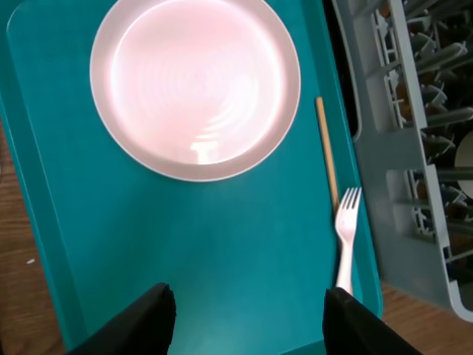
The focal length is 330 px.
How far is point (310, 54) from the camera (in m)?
0.333
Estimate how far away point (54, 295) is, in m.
0.283
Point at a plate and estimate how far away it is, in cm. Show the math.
Position in the image: (194, 86)
Opposite edges: (92, 90), (300, 90)
Size in pixels = 300 - 92 = 208 px
Real size ≈ 18.5 cm
Depth = focal length · real size / size in pixels = 330 · 18.5 / 208 = 29.4 cm
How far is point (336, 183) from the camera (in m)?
0.341
